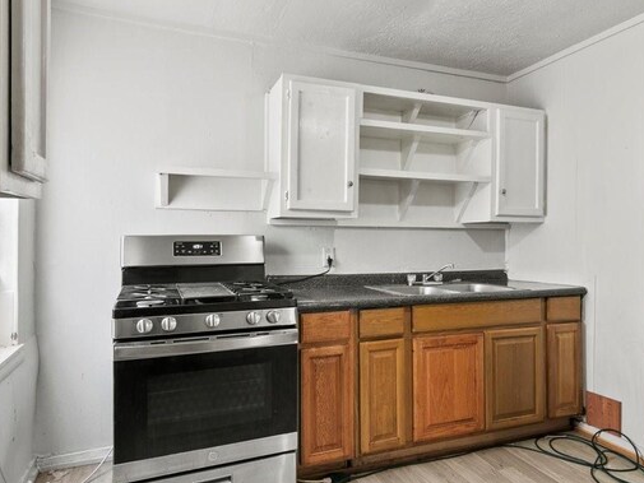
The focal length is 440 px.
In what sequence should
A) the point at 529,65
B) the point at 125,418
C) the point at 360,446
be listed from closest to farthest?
the point at 125,418
the point at 360,446
the point at 529,65

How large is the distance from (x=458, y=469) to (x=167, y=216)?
2.08 meters

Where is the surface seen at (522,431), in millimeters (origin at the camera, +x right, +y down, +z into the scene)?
(1166, 1110, 2544)

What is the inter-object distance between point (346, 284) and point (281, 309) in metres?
0.88

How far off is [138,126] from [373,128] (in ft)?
4.42

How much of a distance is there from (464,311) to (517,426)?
764mm

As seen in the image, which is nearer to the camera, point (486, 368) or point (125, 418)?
point (125, 418)

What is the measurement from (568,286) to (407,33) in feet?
6.04

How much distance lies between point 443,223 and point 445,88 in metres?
0.96

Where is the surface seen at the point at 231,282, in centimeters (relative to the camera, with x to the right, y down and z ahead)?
(-51, 23, 242)

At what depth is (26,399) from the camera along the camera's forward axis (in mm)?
2049

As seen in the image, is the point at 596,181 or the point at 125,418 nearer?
the point at 125,418

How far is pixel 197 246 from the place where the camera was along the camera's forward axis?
2375 millimetres

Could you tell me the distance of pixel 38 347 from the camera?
222 centimetres

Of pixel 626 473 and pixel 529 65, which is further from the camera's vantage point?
pixel 529 65

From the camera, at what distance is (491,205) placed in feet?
9.28

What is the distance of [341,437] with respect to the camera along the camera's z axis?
2134 millimetres

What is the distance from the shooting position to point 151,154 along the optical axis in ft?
7.96

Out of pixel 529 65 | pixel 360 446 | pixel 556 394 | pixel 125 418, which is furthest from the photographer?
pixel 529 65

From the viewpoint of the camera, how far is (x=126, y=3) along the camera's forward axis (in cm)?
224

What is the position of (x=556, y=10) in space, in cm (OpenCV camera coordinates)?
(124, -122, 234)

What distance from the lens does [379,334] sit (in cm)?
223

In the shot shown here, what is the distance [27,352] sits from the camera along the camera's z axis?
2.05m
